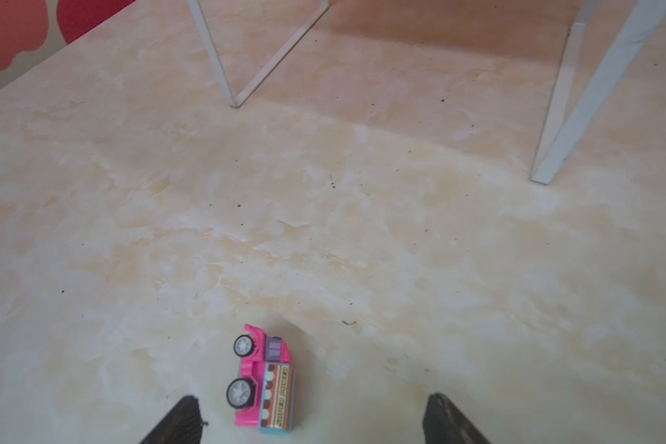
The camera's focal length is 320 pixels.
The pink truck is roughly 3 centimetres across.
